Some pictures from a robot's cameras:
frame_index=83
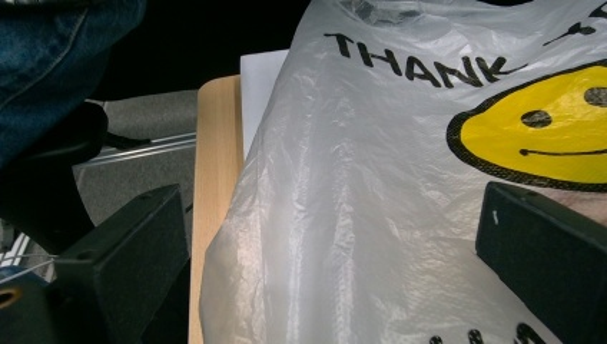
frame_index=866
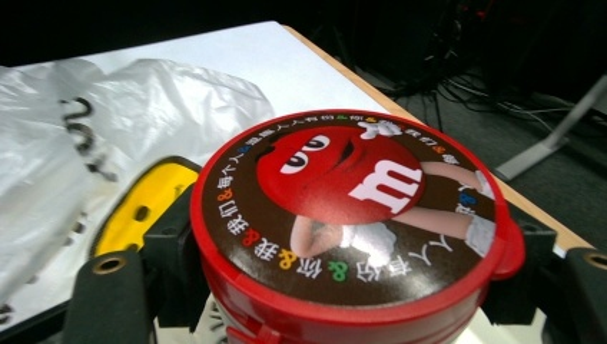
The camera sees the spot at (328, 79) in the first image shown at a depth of 15.5 cm.
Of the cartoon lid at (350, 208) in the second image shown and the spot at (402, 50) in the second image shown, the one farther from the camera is the spot at (402, 50) in the second image shown.
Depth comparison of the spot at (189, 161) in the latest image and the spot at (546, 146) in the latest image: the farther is the spot at (546, 146) in the latest image.
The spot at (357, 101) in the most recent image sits 43.5 cm from the camera.
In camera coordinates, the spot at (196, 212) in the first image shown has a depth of 26.6 cm.
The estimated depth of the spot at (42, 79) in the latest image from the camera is 27.4 cm.
